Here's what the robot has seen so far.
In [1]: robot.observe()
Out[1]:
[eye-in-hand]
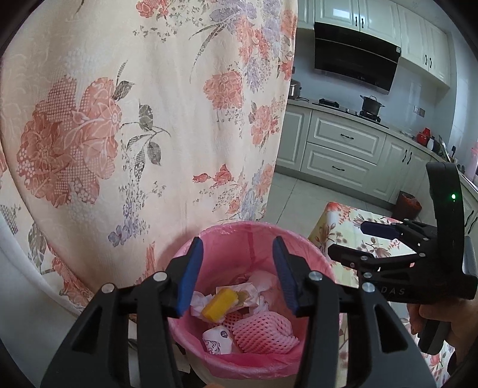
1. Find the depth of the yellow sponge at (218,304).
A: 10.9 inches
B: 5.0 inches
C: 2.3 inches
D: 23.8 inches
A
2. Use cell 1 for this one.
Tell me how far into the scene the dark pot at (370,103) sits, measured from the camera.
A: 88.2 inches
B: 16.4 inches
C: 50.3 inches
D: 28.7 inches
C
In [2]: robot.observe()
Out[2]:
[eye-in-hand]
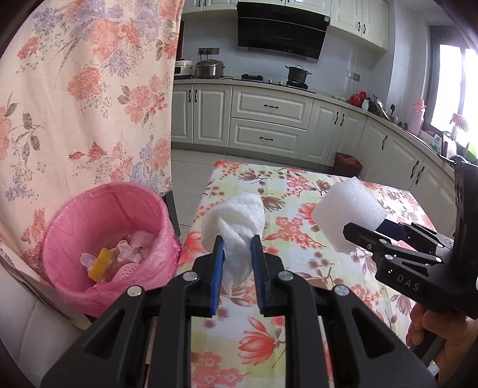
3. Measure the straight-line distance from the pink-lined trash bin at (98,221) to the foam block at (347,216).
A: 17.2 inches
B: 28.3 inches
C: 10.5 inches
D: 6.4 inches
A
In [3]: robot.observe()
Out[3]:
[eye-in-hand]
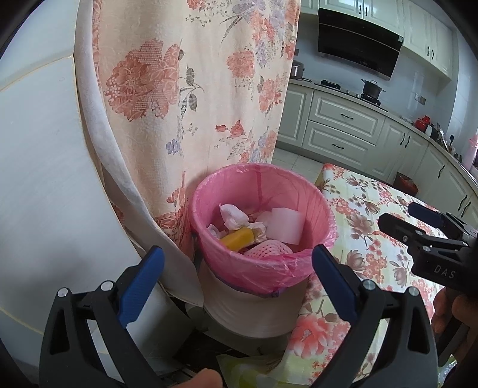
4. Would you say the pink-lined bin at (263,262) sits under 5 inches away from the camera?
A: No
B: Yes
A
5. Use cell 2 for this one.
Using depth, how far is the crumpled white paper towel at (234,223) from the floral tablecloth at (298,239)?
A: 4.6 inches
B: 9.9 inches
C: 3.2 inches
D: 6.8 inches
B
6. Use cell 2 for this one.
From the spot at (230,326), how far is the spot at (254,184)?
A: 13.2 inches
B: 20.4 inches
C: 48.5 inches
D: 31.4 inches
A
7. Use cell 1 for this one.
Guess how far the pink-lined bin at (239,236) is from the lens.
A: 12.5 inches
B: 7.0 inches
A
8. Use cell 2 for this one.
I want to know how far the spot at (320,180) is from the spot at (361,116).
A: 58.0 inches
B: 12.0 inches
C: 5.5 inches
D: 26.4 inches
A
